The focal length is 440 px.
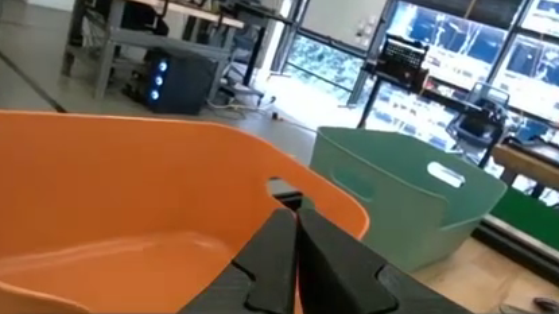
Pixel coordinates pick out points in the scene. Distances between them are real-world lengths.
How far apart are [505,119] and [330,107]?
5.951 feet

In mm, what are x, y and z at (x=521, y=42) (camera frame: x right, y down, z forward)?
(2420, -1149, 4475)

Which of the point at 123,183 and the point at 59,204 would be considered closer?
the point at 59,204

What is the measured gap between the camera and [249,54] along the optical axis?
190.04 inches

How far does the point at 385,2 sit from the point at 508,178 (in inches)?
145.56

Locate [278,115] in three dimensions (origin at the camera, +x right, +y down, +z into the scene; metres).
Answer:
(-0.023, -0.430, 4.494)

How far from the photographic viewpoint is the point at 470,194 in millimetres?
661

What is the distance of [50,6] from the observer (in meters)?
4.862

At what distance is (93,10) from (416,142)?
10.646 ft

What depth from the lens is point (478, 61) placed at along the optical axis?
4.643 metres

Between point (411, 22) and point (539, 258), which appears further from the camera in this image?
point (411, 22)

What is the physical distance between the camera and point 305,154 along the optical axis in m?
3.630

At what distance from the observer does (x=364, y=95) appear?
518.1 centimetres

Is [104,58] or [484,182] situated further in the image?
[104,58]

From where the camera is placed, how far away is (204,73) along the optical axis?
11.711ft

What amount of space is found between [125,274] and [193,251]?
3.02 inches

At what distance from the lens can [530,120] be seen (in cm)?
445.6
